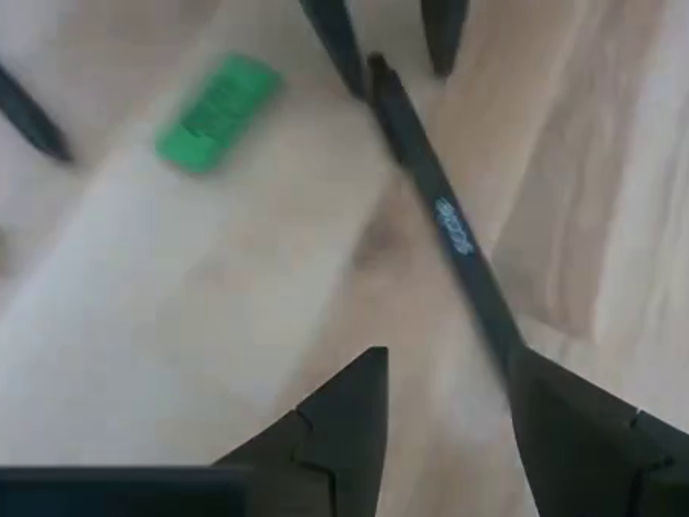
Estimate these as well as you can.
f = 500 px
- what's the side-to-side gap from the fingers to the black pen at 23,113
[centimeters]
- left: 13.7 cm
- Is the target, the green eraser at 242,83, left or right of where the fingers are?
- left
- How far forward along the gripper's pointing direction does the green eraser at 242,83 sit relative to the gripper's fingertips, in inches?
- approx. 3.7 in
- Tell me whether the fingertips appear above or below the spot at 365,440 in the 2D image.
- above
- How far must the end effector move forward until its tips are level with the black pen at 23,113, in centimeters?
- approx. 7.8 cm
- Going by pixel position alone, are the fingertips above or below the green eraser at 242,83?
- below
